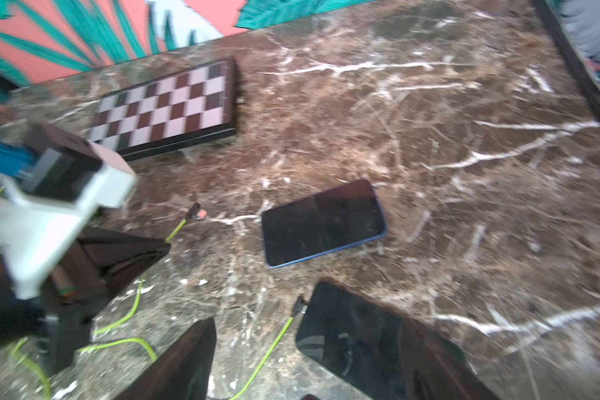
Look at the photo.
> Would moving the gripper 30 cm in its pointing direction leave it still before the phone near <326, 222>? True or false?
false
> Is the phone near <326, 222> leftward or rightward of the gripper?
right
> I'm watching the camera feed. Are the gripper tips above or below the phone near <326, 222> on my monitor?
below
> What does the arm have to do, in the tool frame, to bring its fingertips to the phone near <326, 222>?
right by 2.5 cm, down by 5.6 cm, forward by 17.1 cm
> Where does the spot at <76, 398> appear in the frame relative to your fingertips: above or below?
below
